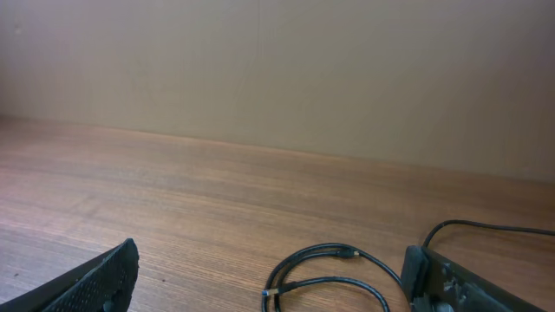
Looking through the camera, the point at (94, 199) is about 17.6 in away.
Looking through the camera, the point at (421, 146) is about 22.4 in away.
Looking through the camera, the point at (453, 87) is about 20.1 in away.
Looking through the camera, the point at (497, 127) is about 20.5 in away.
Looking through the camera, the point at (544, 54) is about 18.0 in away.
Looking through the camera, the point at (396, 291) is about 11.9 in away.
